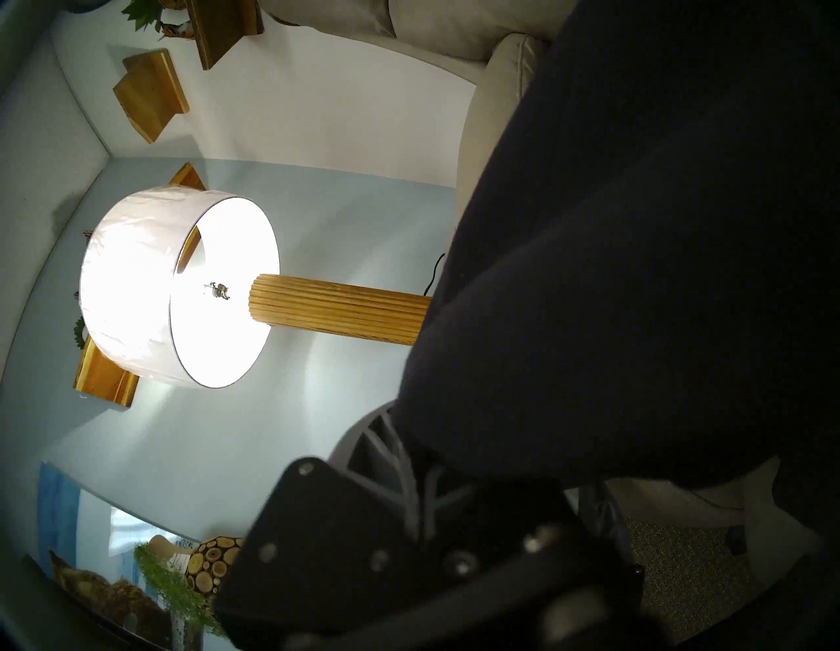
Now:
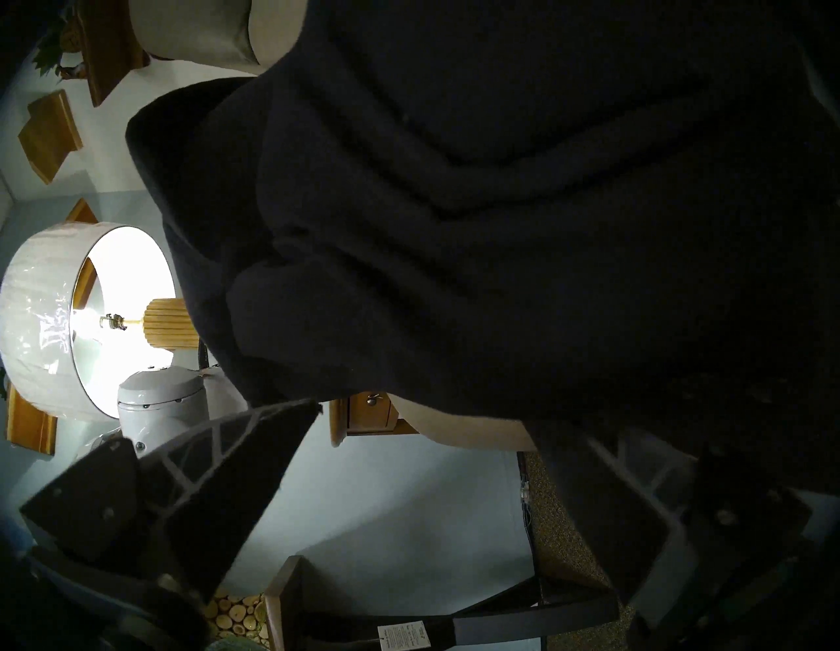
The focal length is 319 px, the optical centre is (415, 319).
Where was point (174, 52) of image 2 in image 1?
[300, 16]
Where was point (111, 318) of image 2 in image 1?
[214, 287]
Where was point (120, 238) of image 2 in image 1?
[231, 209]
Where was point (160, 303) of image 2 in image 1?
[268, 279]
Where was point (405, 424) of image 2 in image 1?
hidden
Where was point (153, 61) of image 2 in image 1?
[269, 27]
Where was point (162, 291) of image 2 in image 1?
[267, 265]
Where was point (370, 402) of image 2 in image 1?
hidden
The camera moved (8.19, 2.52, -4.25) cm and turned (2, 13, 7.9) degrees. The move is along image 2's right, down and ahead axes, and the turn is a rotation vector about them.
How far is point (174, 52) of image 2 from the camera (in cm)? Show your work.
Same point in image 1: (300, 16)
Lens distortion: too large to triangulate
Depth ≈ 45.5 cm
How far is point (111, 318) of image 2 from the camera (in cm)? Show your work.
Same point in image 1: (214, 287)
Lens distortion: too large to triangulate
Depth ≈ 64.4 cm
